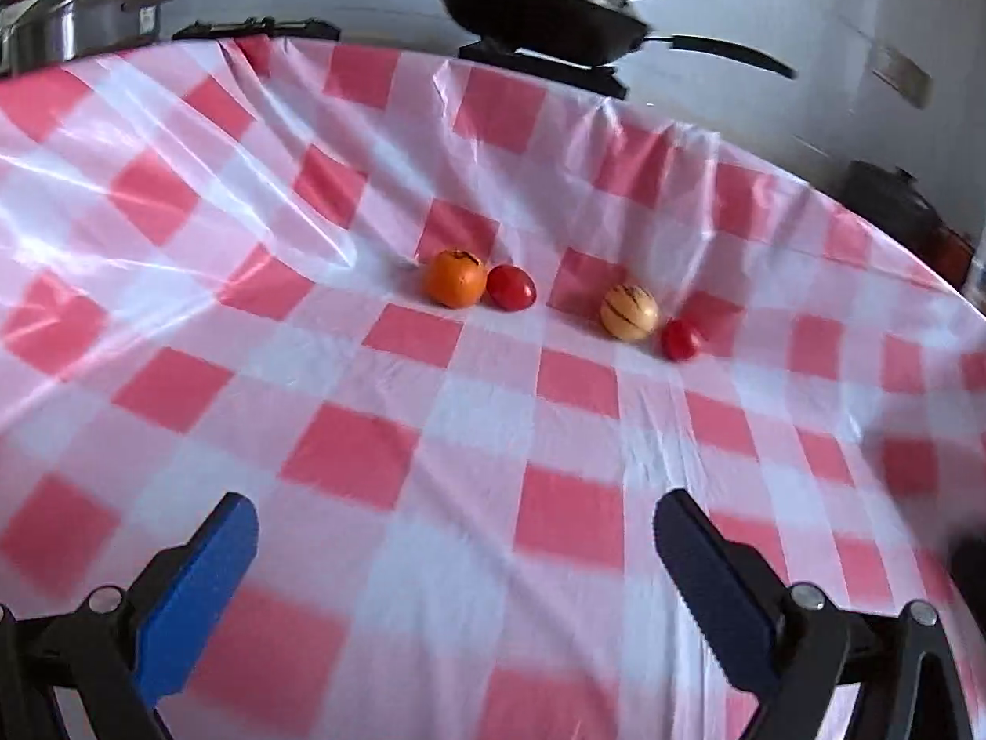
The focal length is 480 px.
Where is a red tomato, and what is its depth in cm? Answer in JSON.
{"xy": [511, 287], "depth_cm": 35.5}
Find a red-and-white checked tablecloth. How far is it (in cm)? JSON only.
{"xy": [335, 442], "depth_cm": 23.8}
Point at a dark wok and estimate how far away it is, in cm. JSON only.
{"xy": [542, 15], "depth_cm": 46.0}
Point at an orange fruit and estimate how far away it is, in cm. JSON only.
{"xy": [454, 277], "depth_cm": 33.8}
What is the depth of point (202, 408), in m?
0.23
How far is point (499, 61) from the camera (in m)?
0.50
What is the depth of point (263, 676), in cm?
14.0
